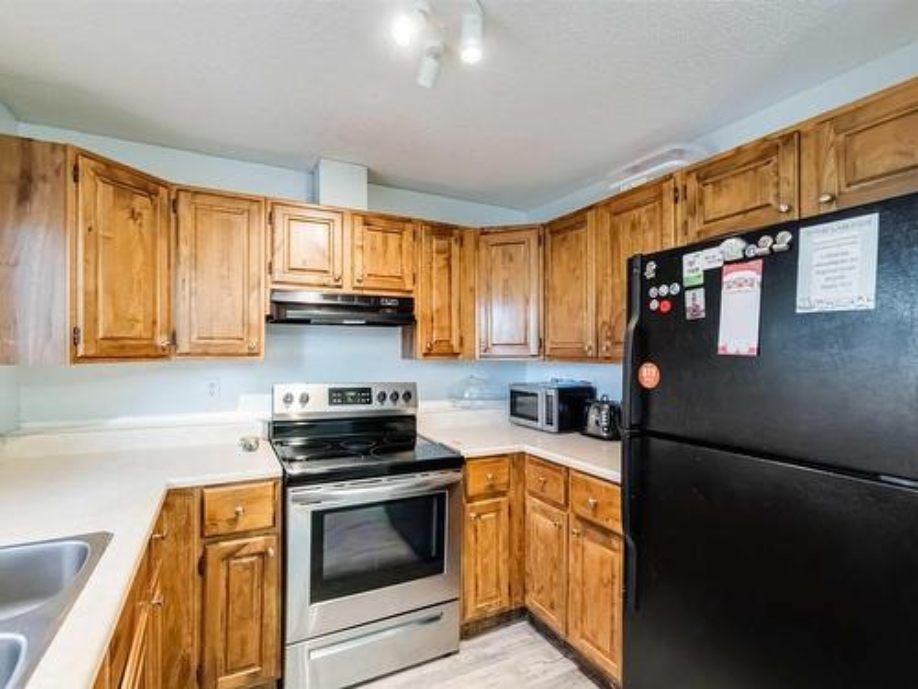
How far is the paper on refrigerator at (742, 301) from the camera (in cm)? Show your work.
Edge pixels: (742, 262), (737, 356)
Real size ≈ 23.8 cm
Apparent size = √((742 − 737)² + (356 − 262)²) = 94 px
Focal length ≈ 470 px
Depth = focal length × real size ÷ apparent size = 470 × 23.8 ÷ 94 = 119.0 cm
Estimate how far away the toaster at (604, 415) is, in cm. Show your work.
Edge pixels: (604, 395), (604, 440)
Real size ≈ 23.4 cm
Apparent size = 440 − 395 = 45 px
Depth = focal length × real size ÷ apparent size = 470 × 23.4 ÷ 45 = 244.4 cm
